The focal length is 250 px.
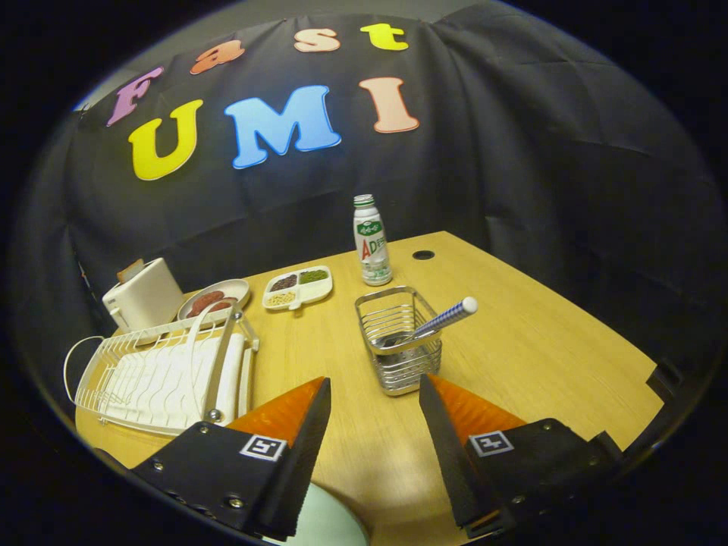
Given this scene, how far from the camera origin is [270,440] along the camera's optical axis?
0.066 m

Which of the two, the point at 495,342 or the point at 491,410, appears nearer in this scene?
the point at 491,410

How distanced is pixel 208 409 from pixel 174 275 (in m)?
0.775

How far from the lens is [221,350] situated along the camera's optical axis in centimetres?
24.3

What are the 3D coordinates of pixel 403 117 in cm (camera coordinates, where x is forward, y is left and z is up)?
(72.2, -13.4, 65.0)

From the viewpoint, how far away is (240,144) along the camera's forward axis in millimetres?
630

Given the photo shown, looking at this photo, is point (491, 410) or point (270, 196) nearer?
point (491, 410)

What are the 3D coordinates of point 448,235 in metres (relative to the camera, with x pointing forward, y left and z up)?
(0.726, -0.258, 0.134)

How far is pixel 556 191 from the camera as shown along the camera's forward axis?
55.3cm

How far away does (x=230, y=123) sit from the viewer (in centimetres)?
58.8

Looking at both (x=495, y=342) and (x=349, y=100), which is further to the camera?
(x=349, y=100)

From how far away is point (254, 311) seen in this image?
0.498m

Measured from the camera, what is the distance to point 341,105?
0.664 m

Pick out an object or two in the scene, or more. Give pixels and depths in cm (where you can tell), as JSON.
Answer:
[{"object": "light wooden table", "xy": [536, 357], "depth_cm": 22.7}, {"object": "white toaster", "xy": [143, 296]}, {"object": "square silver wire basket", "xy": [400, 345]}, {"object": "green label", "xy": [370, 241], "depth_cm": 45.0}, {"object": "spoon", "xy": [431, 322]}, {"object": "white wire dish rack", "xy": [164, 375]}]

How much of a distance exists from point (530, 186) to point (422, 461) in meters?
0.867

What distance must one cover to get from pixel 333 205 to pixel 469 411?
30.73 inches

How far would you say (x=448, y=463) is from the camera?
66 millimetres

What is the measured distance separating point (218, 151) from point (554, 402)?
1012mm
